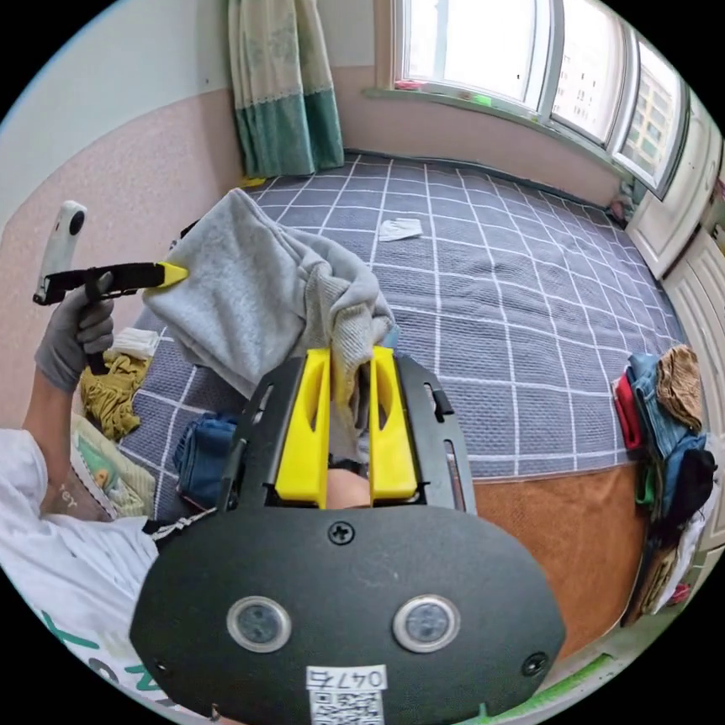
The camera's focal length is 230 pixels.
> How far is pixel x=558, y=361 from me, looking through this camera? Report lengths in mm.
I'd estimate 514mm.
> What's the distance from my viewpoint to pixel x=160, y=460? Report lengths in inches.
The camera is 15.5in from pixel x=160, y=460.
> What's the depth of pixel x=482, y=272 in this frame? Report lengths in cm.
The camera is 63.6cm from pixel x=482, y=272.
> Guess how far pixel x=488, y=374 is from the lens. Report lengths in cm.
49.8cm from the camera.
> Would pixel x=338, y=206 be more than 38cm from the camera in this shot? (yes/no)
Yes
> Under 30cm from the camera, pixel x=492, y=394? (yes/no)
No
